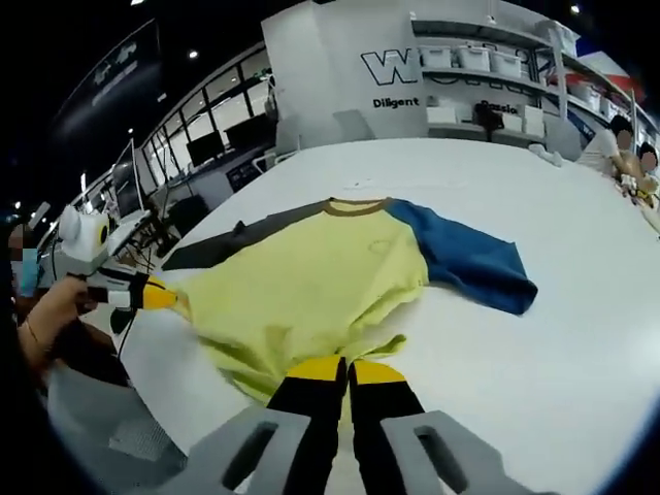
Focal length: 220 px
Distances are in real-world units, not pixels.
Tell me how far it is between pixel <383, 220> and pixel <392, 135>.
approx 95.5 inches

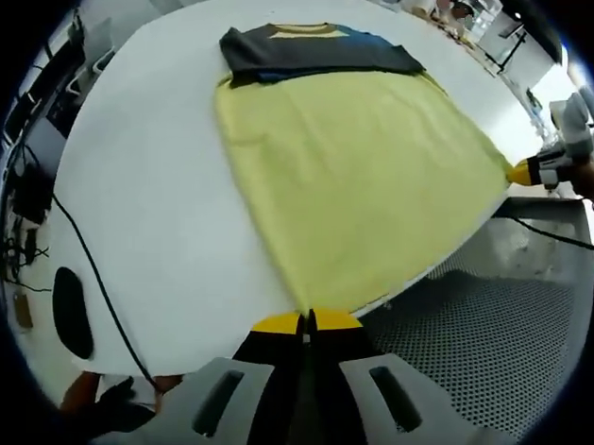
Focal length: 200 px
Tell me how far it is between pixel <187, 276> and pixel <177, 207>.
approx 2.1 inches

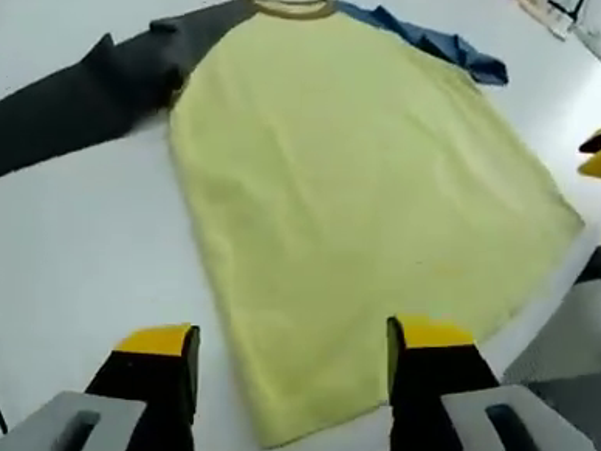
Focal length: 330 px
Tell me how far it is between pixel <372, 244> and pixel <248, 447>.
approx 5.6 inches

